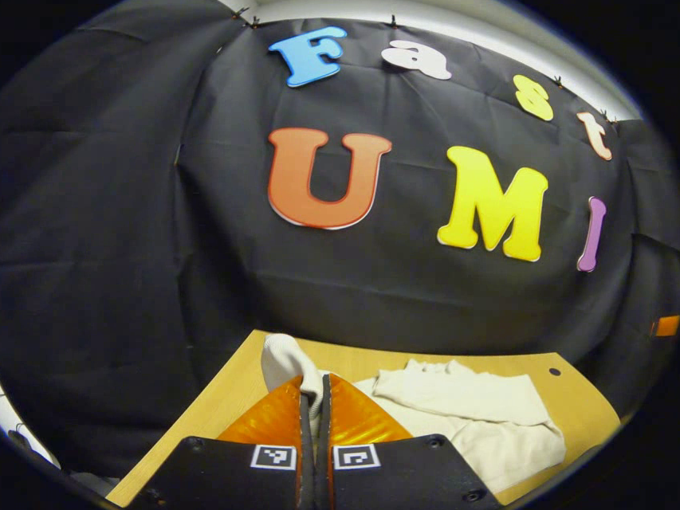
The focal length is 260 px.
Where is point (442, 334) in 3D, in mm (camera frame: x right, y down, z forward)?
(303, 255, 663)

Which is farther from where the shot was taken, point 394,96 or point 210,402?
point 394,96

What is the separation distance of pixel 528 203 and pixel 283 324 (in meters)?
0.80

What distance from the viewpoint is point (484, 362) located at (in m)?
0.60

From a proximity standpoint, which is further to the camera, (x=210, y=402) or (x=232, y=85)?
(x=232, y=85)

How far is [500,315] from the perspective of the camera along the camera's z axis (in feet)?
2.05

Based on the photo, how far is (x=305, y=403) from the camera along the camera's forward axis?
0.313 ft

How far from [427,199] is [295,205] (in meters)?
0.34

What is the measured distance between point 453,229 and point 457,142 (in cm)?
30.2

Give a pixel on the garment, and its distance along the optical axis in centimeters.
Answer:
(488, 424), 34.1 centimeters

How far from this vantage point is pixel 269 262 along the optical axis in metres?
0.63

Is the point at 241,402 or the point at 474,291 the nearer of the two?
the point at 241,402

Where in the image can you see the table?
(575, 409)

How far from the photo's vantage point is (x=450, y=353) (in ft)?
2.20

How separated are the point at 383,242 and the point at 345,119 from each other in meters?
0.41

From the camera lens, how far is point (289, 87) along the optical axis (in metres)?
0.60

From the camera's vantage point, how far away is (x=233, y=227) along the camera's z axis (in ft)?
1.99

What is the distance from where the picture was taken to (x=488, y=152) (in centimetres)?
60.5

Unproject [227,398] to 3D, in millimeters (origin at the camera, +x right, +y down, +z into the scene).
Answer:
(-196, 289, 354)
